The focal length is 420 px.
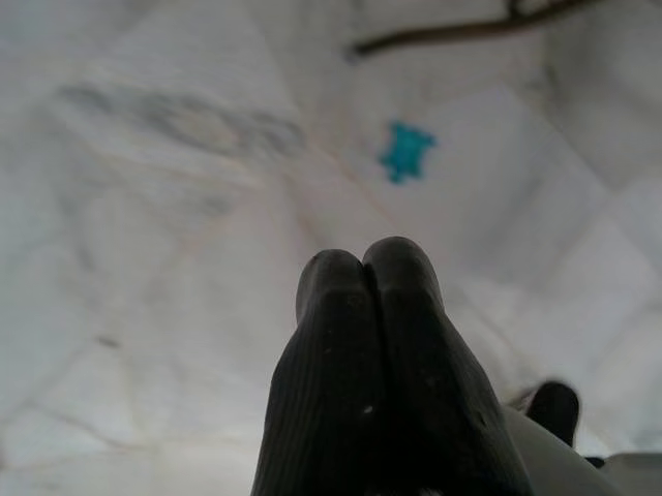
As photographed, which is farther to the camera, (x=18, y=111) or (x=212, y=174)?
(x=18, y=111)

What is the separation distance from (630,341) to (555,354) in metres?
0.123

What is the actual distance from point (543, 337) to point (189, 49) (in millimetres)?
747

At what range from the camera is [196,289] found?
62.4cm

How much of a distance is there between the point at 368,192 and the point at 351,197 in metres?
0.028

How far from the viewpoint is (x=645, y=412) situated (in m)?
0.647

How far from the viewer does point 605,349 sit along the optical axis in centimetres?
64.8

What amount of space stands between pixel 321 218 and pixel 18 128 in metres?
0.605

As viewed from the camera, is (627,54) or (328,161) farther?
(627,54)

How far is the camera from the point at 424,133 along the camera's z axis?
0.662m

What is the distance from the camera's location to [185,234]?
0.627 m

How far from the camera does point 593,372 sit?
0.646 meters

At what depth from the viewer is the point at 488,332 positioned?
64.1 centimetres

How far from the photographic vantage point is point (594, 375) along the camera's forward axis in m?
0.645

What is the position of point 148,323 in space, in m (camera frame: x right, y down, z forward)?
(-0.277, 0.113, 0.622)

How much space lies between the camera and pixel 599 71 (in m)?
0.846

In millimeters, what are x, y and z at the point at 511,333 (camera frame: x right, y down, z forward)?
(271, 131, 642)

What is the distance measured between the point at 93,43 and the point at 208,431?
28.74 inches

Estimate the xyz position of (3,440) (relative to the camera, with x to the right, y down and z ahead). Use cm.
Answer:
(-48.4, 28.2, 61.0)

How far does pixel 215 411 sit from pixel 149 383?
0.106 metres
